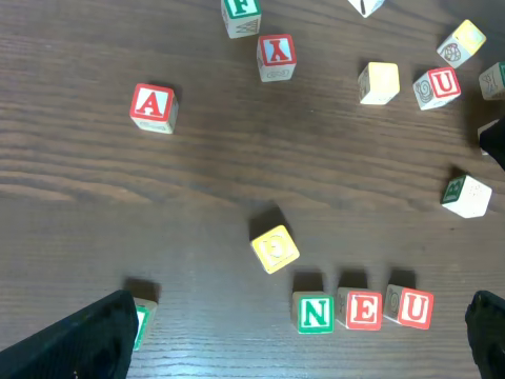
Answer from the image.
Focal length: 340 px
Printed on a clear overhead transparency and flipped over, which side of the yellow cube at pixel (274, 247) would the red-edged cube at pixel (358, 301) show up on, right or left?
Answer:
Left.
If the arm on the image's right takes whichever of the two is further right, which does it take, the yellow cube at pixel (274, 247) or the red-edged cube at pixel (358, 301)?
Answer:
The red-edged cube.
